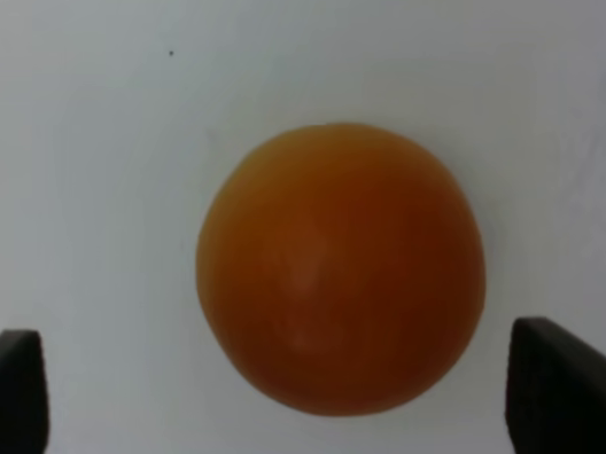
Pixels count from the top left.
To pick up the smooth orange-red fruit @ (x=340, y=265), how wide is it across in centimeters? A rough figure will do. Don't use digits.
six centimetres
